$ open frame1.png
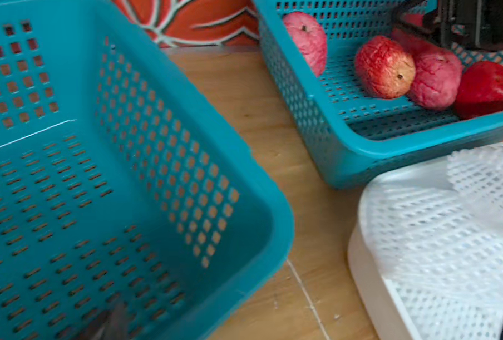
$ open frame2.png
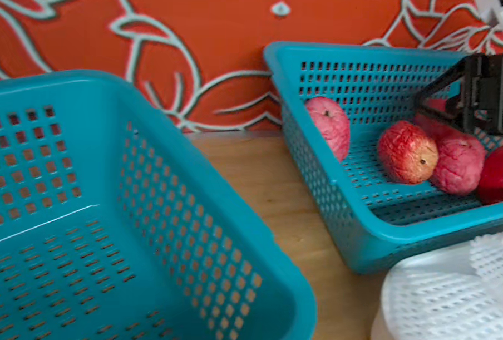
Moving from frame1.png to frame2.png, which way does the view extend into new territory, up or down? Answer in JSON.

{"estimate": "up"}

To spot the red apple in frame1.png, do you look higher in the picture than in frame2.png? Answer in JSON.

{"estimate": "yes"}

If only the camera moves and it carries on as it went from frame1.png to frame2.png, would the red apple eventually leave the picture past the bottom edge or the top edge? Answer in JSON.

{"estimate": "the bottom edge"}

